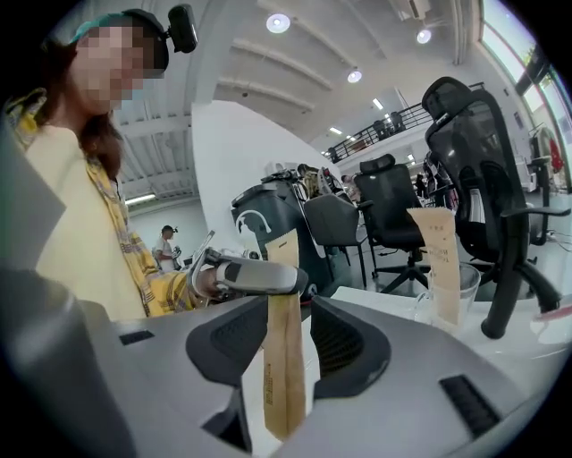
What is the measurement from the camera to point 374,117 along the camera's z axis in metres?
3.714

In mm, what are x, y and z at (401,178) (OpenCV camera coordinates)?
(980, -447, 913)

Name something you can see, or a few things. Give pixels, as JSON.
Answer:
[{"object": "wrapper", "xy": [284, 394]}, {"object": "cup", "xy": [445, 301]}]

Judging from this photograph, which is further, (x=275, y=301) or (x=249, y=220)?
(x=249, y=220)

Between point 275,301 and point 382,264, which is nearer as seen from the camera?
point 275,301

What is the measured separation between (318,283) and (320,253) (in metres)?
0.267

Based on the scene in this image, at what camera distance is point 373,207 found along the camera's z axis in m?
1.034

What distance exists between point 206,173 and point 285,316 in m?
1.472

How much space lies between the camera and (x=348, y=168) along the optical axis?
4677 mm

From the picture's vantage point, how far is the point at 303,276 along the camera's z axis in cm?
11.0

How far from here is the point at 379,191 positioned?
1018 millimetres

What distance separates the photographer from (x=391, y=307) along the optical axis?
0.702 ft

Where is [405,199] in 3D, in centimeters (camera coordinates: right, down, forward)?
(96.4, -25.8, 88.5)

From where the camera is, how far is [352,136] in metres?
4.685

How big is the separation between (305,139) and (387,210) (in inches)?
250.58

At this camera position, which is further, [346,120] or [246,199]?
[346,120]

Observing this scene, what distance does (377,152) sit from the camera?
3.875m

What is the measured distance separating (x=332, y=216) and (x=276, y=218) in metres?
0.409
